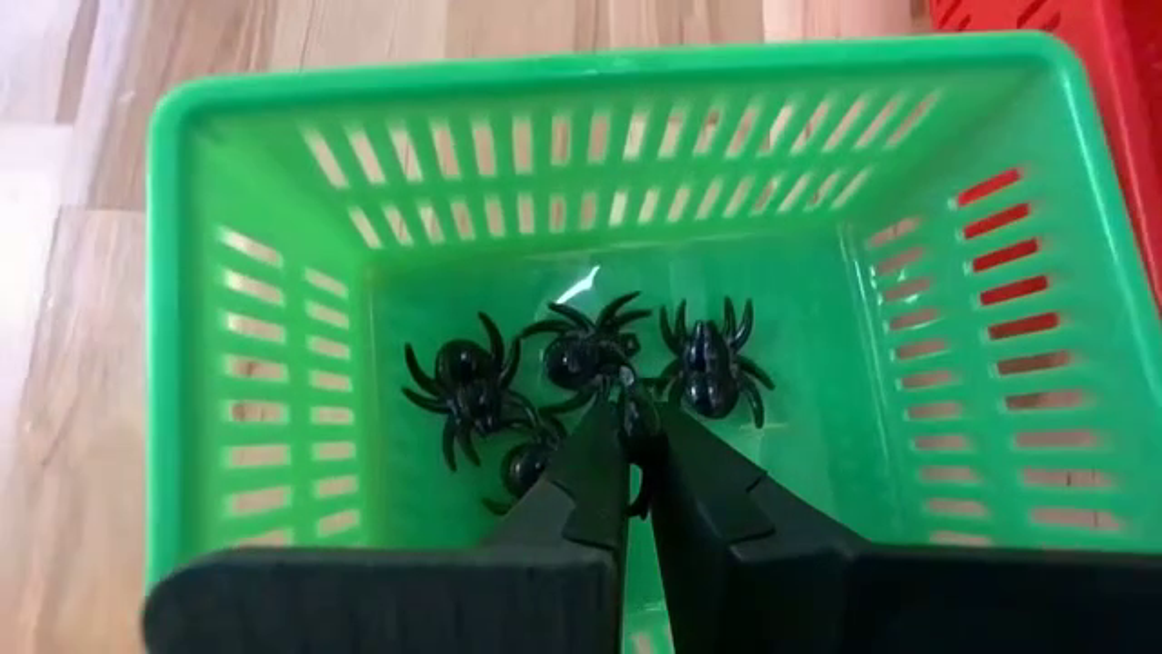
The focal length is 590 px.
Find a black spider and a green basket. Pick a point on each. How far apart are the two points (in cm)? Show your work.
Black spider: pixel (474, 398), depth ≈ 13.2 cm
Green basket: pixel (865, 184), depth ≈ 13.4 cm
Difference across the image ≈ 10.1 cm
Depth difference = 13.4 − 13.2 = 0.2 cm
Total distance = √(difference across the image² + depth difference²) = √(10.1² + 0.2²) = 10.1 cm
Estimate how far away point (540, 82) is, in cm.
9.2
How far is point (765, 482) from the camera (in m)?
0.074
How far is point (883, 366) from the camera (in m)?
0.143
